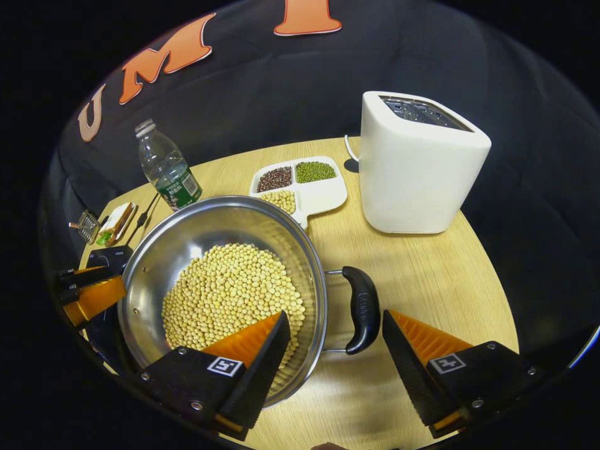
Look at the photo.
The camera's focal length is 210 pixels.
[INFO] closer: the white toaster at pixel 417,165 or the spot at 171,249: the white toaster at pixel 417,165
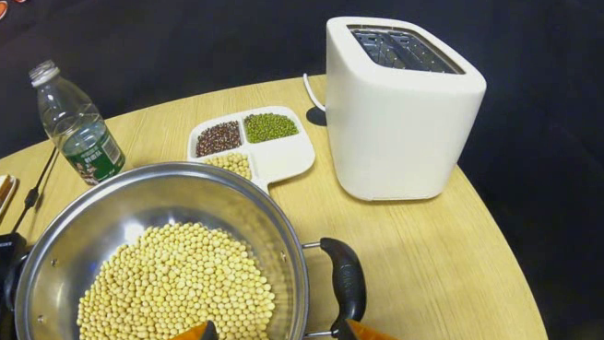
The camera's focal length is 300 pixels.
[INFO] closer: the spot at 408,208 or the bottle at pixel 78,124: the bottle at pixel 78,124
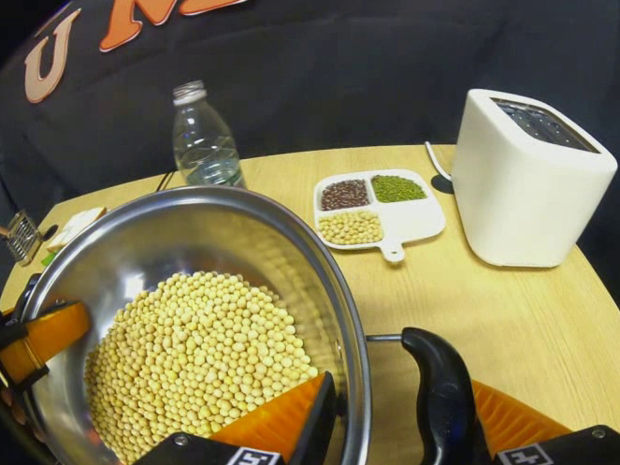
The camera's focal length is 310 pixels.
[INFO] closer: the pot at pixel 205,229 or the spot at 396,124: the pot at pixel 205,229
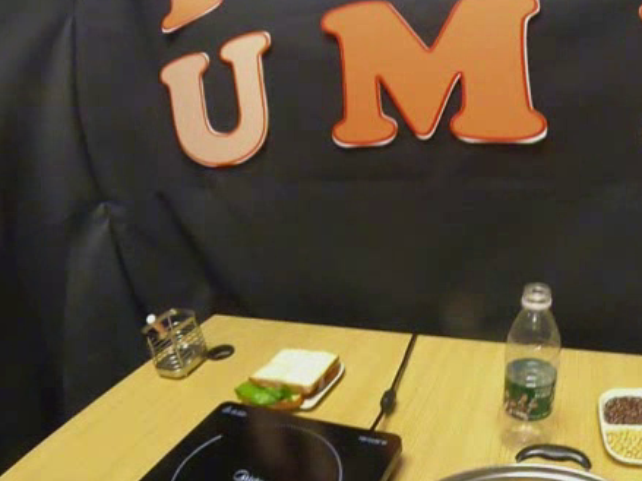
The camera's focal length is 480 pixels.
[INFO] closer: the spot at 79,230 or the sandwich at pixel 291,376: the sandwich at pixel 291,376
